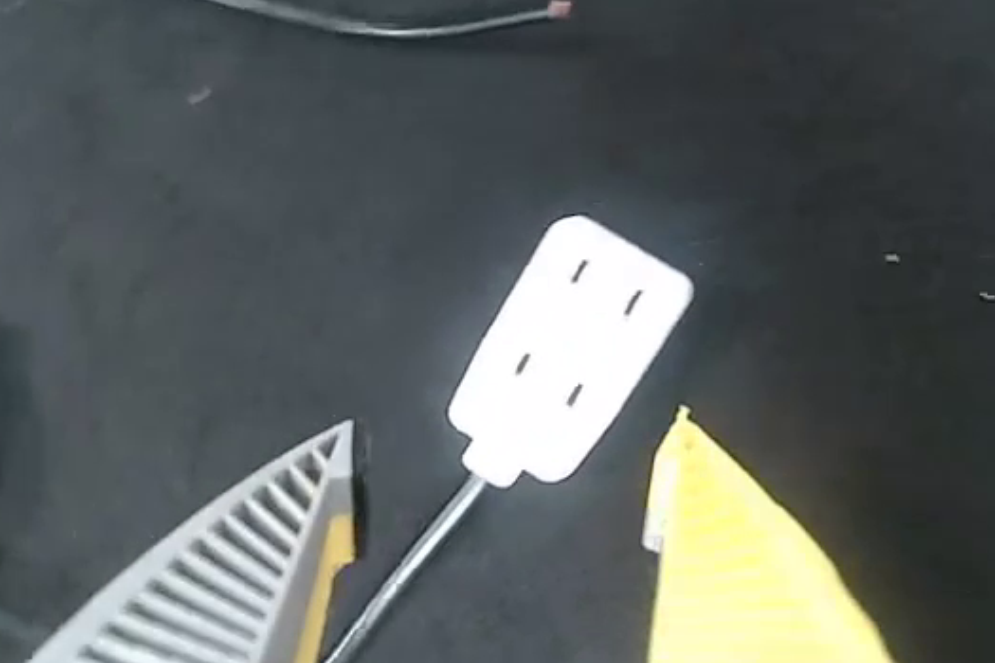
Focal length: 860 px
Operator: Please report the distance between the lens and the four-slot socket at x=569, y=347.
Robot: It's about 178 mm away.
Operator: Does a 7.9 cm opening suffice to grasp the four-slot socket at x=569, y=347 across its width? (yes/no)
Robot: Yes.
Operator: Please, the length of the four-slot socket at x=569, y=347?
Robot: About 58 mm.
